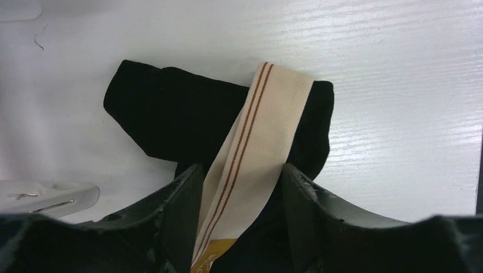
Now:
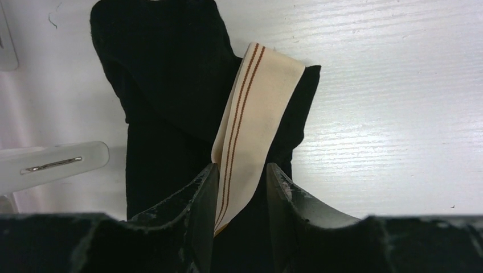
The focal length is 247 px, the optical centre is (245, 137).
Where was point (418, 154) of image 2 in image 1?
[398, 171]
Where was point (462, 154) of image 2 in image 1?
[438, 170]
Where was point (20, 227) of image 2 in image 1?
on the gripper
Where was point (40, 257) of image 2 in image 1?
on the gripper
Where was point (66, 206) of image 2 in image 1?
hidden
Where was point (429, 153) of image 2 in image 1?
[408, 169]
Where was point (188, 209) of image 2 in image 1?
on the gripper
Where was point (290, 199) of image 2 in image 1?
on the gripper
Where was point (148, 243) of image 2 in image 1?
on the gripper
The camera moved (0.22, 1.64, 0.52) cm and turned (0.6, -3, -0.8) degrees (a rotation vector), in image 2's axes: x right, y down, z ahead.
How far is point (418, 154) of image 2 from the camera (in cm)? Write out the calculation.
Match in image 1: (398, 171)
Lens distortion: small
Without the rotation = (398, 171) rotated by (-0.6, 3, 0.8) degrees = (416, 177)
Disparity in y = 177 - 154 = 23 px
Pixels from centre = 177 - 137 = 40 px
Depth = (focal length * move down - pixels from centre * move ahead) / disparity = (247 * 1.64 - 40 * 0.52) / 23 = (405.08 - 20.8) / 23 = 384.28 / 23 = 16.7 cm
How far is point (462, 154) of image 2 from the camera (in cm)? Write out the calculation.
Match in image 1: (438, 170)
Lens distortion: small
Without the rotation = (438, 170) rotated by (-0.6, 3, 0.8) degrees = (460, 177)
Disparity in y = 177 - 154 = 23 px
Pixels from centre = 177 - 137 = 40 px
Depth = (focal length * move down - pixels from centre * move ahead) / disparity = (247 * 1.64 - 40 * 0.52) / 23 = (405.08 - 20.8) / 23 = 384.28 / 23 = 16.7 cm
